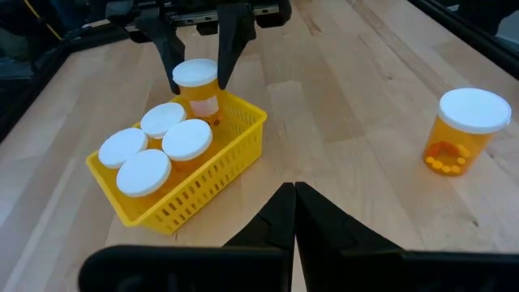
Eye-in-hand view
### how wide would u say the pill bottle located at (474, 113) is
Just about 0.05 m.

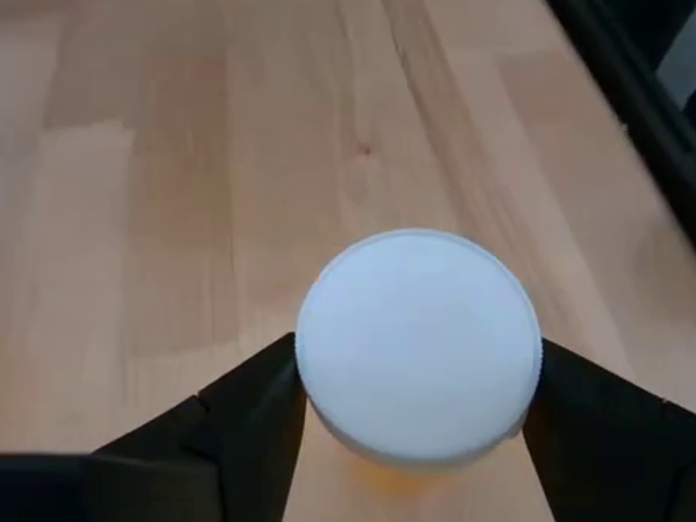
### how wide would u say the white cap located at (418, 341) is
Just about 0.04 m.

